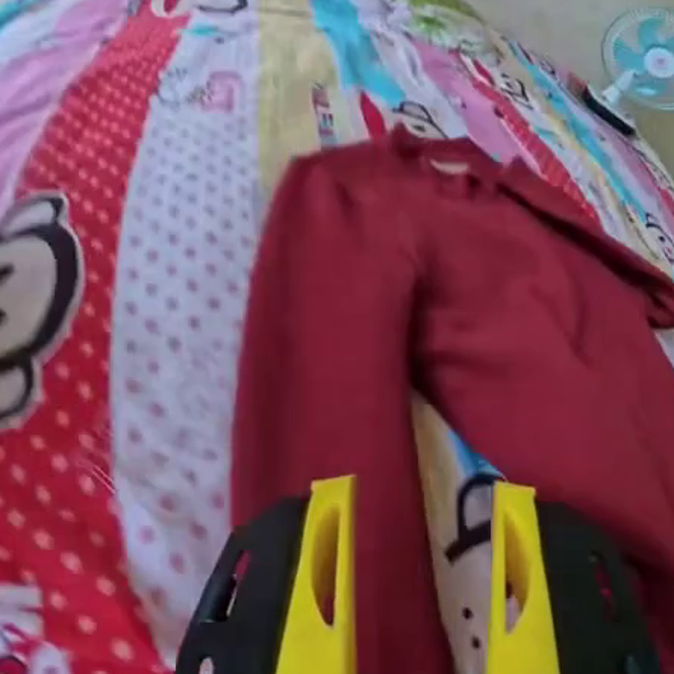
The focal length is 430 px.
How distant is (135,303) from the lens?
0.283 m

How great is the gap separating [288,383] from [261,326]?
45 millimetres

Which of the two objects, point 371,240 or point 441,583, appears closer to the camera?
point 441,583

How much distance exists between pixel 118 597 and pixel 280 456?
118 millimetres

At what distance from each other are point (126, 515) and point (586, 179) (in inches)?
35.90

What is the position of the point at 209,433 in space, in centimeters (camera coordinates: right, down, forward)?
(-7.5, 5.2, 24.2)

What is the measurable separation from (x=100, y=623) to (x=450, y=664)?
0.197m

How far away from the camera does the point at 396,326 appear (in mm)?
305

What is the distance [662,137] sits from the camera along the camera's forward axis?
1.576m

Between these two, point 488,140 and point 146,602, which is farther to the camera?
point 488,140

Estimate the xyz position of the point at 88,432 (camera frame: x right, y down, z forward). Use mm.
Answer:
(-142, 43, 223)

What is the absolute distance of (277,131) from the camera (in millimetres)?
457

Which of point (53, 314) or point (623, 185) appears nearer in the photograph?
point (53, 314)

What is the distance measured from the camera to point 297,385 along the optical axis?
272mm

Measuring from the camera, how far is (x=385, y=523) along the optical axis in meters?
0.225

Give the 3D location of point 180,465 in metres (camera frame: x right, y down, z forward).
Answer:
(-0.089, 0.065, 0.226)

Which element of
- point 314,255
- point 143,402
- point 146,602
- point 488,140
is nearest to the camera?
point 146,602

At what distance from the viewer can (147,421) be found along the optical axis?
0.774ft

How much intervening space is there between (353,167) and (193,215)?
0.183 m

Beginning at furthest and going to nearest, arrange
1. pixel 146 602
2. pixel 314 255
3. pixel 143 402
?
pixel 314 255
pixel 143 402
pixel 146 602

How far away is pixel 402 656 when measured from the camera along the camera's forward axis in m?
0.183

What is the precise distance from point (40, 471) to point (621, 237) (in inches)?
33.42

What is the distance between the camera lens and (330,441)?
9.95 inches
